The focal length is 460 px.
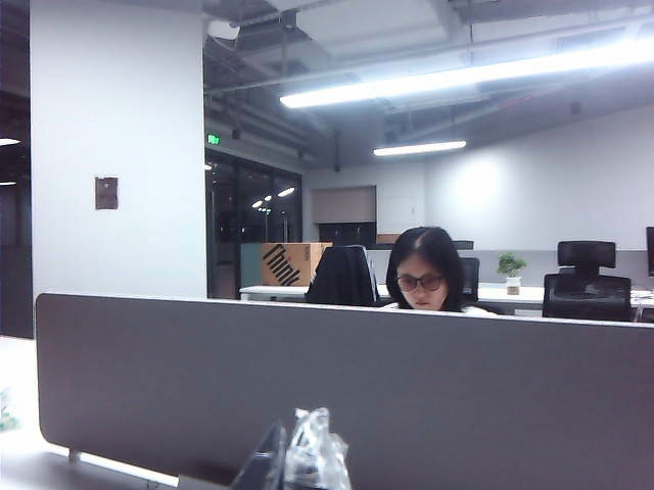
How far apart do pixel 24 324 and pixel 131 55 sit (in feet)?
9.977

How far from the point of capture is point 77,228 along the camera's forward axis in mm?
2589

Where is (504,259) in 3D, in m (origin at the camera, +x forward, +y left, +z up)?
(2.927, -1.077, -0.102)

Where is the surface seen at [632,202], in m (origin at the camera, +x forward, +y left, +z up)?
(4.129, -2.645, 0.363)

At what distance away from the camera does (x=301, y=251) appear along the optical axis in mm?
3691

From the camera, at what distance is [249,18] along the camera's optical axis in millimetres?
3254

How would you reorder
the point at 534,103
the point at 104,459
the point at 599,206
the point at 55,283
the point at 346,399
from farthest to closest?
the point at 534,103 > the point at 599,206 > the point at 55,283 > the point at 104,459 > the point at 346,399

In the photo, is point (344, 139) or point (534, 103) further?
point (344, 139)

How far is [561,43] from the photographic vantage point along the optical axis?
3.623 meters

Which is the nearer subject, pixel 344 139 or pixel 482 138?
pixel 482 138

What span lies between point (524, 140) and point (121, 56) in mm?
3771

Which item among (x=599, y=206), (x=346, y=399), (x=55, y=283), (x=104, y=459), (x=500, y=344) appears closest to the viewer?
(x=500, y=344)

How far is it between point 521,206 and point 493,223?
1.068 ft

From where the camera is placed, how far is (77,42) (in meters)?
2.635

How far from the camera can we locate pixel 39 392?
96.4cm

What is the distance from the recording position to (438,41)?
11.331ft

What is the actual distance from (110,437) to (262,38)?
3597 mm

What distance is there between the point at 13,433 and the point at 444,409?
3.299ft

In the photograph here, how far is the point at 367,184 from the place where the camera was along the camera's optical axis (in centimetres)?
579.0

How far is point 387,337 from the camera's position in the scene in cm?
63.6

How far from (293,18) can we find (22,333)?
3.804 metres

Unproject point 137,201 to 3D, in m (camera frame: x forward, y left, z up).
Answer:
(2.776, 1.163, 0.250)

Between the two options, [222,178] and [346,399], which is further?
[222,178]
